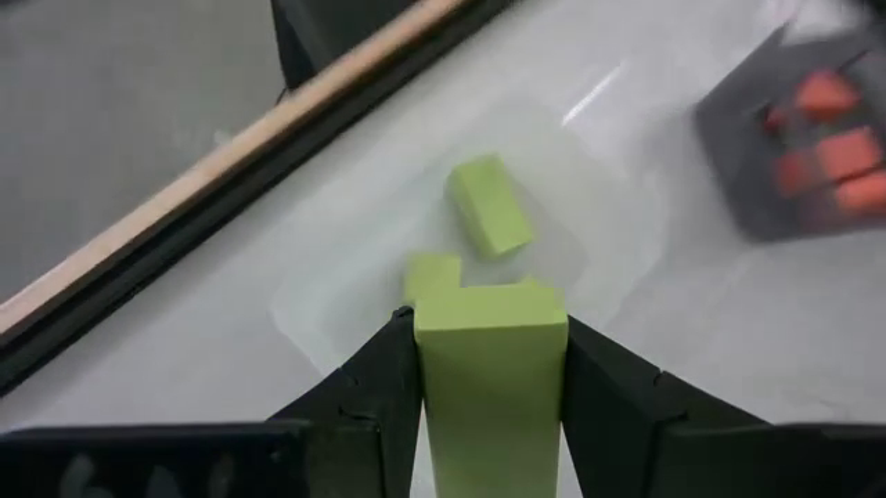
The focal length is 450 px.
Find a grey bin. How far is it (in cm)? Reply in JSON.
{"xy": [731, 168], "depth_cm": 32.3}
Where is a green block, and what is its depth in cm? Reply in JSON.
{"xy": [487, 205], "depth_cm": 27.7}
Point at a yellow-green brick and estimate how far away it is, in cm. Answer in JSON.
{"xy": [490, 363], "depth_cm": 8.8}
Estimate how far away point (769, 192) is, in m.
0.301
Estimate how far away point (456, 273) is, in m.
0.264
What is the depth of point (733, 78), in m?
0.306
